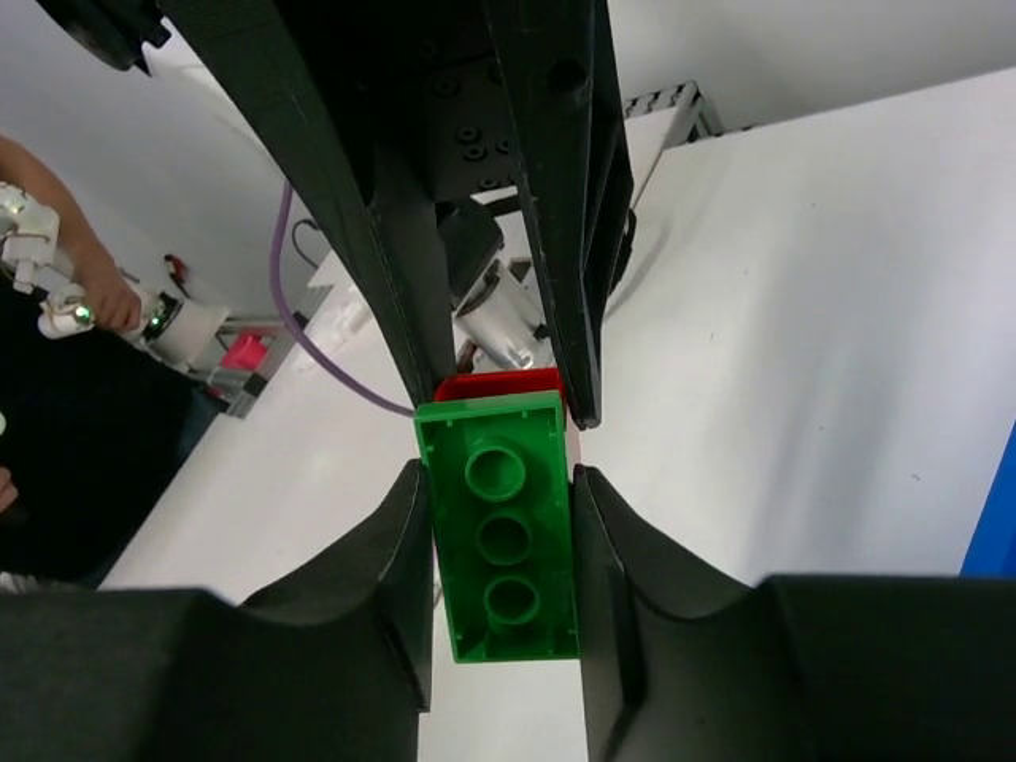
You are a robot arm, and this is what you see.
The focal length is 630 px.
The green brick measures 0.022m across.
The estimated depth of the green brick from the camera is 0.138m.
